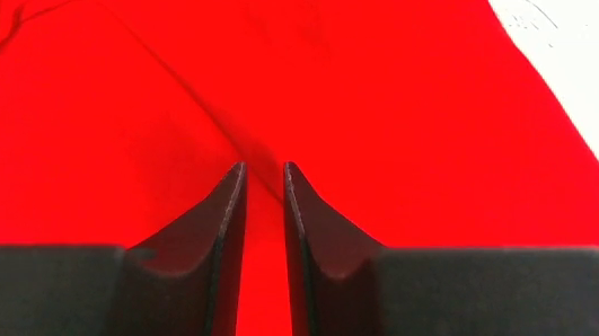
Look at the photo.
- Verify: TCP axis passes within 41 mm of the red cloth @ (279, 9). Return JSON.
- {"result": true}
